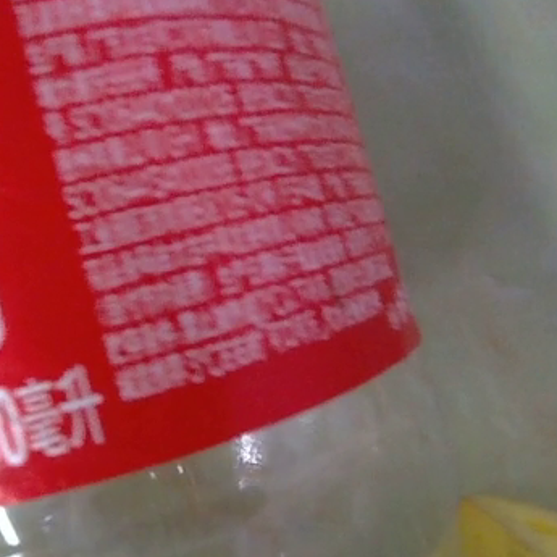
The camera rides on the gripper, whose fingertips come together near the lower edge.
- Is the gripper more to the left than the red-labelled bottle seen at [54, 189] is?
- No
- How far do you have to raise or lower the gripper, in its own frame, to point straight at the red-labelled bottle seen at [54, 189] in centimeters?
- Estimate: 6.0 centimetres up.
